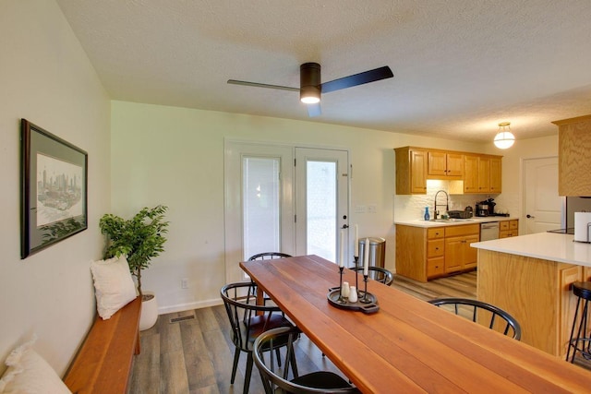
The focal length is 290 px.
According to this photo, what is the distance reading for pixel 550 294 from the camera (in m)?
2.25

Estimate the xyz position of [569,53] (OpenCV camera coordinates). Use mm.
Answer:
(1976, -1033, 2100)

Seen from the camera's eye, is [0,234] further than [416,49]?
No

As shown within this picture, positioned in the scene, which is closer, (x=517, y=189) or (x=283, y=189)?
(x=283, y=189)

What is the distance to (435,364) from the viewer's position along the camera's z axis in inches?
41.4

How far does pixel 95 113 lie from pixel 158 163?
0.90 meters

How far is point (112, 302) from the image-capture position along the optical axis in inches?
89.3

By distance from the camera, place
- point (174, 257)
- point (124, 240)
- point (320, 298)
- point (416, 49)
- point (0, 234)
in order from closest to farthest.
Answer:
point (0, 234)
point (320, 298)
point (416, 49)
point (124, 240)
point (174, 257)

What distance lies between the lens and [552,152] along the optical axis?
17.0 feet

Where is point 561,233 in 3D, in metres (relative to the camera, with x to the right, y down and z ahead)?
(2.98, 0.41, 3.25)

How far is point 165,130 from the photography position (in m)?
3.29

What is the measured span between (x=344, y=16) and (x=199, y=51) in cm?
104

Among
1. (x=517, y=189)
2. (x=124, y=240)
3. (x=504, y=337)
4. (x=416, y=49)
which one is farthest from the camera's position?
(x=517, y=189)

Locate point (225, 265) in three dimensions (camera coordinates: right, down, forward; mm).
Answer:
(-862, 845, 3596)

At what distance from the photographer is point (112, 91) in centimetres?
282

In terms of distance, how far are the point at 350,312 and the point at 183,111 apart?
9.53 ft

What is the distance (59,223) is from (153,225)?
1275 millimetres

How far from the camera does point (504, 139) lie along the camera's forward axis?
3775mm

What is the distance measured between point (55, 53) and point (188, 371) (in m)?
2.26

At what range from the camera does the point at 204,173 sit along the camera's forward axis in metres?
3.48

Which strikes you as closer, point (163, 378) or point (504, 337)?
point (504, 337)

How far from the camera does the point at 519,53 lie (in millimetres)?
2094

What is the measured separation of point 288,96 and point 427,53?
1.36 meters
